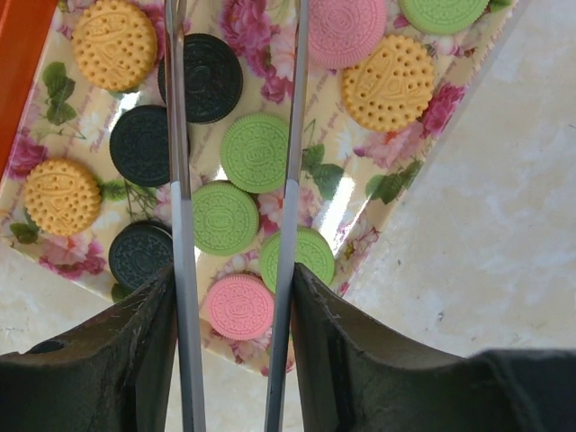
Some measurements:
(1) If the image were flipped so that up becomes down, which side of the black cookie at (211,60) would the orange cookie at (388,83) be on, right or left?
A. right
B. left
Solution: A
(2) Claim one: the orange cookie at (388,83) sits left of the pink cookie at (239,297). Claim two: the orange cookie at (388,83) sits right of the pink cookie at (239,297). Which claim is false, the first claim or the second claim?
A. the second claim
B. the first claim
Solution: B
